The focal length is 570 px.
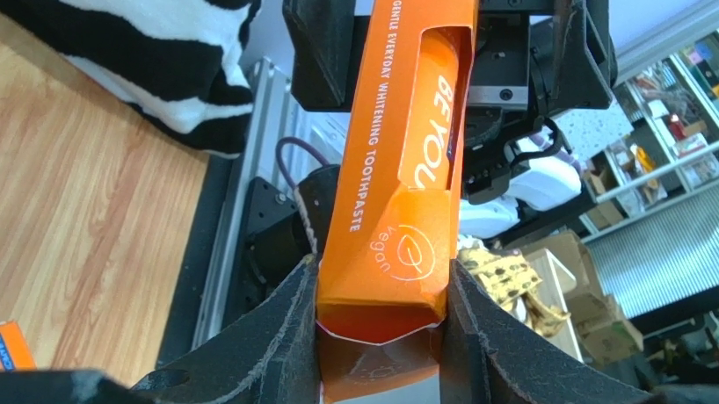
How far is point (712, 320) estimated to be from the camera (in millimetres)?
4034

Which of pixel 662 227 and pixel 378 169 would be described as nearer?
pixel 378 169

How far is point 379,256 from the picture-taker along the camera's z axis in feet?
0.428

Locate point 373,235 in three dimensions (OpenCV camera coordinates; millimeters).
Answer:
(3, 8, 133)

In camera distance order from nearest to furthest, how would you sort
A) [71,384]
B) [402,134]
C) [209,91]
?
[71,384] → [402,134] → [209,91]

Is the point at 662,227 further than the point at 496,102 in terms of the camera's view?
Yes

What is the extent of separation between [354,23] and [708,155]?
4494 millimetres

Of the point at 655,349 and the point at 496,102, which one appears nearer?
the point at 496,102

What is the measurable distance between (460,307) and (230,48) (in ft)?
1.509

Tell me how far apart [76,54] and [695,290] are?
4410mm

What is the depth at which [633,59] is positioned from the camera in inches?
28.41

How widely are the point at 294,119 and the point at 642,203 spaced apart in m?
4.153

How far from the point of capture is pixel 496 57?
273 mm

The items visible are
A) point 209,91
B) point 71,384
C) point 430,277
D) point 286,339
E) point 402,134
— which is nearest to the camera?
point 71,384

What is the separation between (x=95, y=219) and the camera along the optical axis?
43.3 cm

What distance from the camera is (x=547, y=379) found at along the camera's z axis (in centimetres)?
7.4

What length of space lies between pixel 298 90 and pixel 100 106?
0.305m

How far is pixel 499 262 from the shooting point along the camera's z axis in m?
0.840

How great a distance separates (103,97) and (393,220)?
17.16 inches

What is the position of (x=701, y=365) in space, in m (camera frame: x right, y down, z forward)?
(2.511, 1.202, 4.040)

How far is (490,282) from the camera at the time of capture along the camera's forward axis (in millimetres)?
802

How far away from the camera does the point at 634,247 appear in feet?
13.932

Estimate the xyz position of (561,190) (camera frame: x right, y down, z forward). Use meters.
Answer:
(0.202, -0.012, 0.562)
